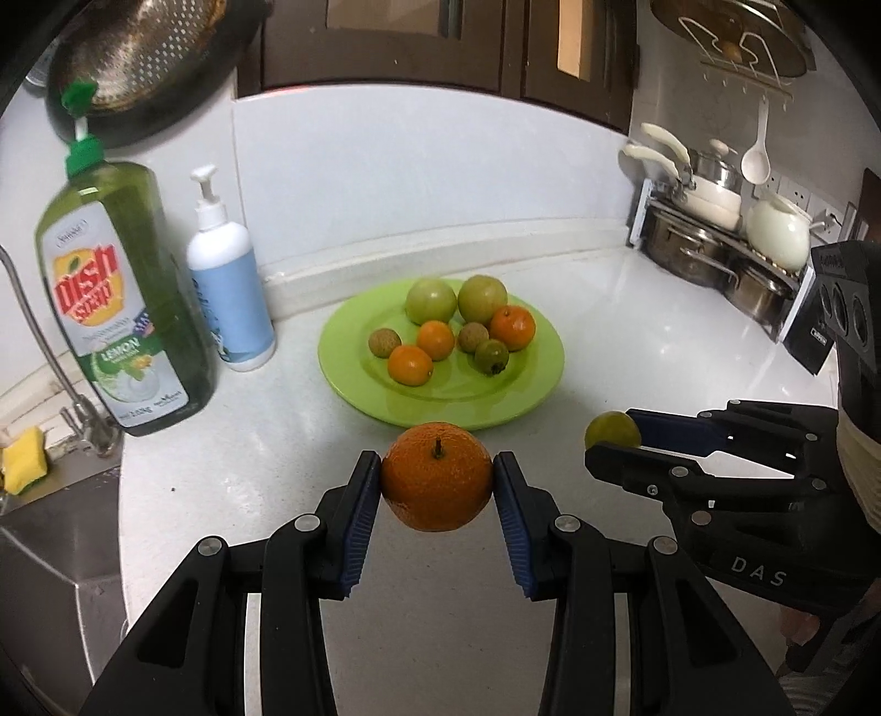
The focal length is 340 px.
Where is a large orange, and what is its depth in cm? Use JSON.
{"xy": [434, 485], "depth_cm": 10.2}
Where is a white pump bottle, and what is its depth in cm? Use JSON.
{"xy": [228, 287], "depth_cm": 22.7}
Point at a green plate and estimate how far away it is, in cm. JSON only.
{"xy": [352, 379], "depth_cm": 26.1}
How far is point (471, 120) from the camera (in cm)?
33.0
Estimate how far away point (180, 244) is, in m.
0.25
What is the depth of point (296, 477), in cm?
21.0
